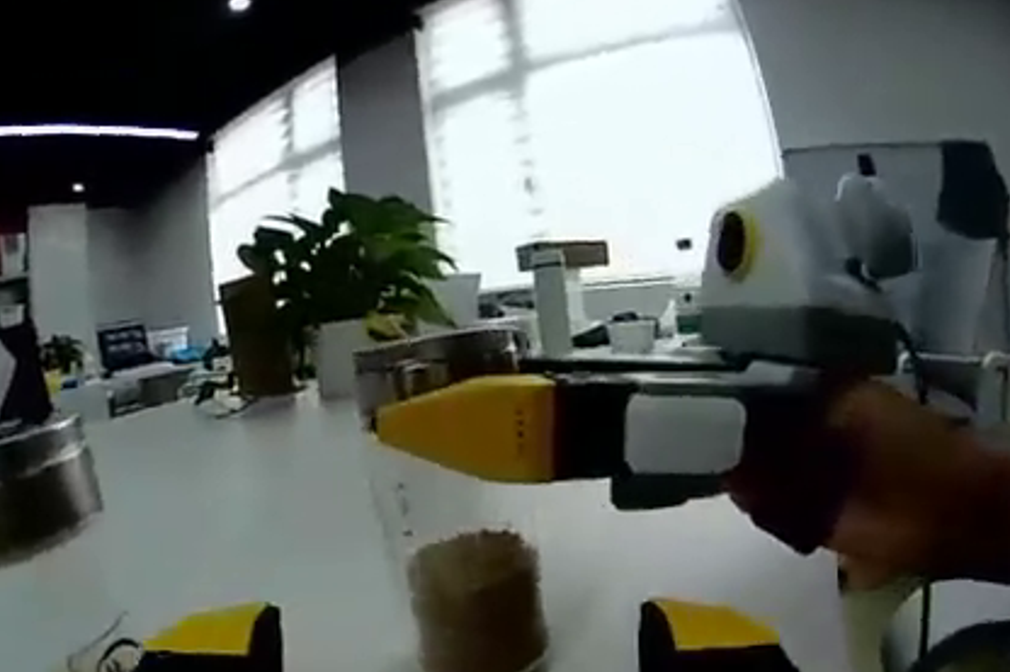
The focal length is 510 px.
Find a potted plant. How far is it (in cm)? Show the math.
Pixel: (355, 272)
Edge pixels: (277, 324), (432, 245)
Apparent size = √((432 − 277)² + (324 − 245)²) = 174 px
Actual size ≈ 30.5 cm
Depth = focal length × actual size ÷ apparent size = 510 × 30.5 ÷ 174 = 89.4 cm
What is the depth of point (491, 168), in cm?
238.0
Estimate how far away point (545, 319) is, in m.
1.00
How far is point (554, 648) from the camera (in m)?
0.18
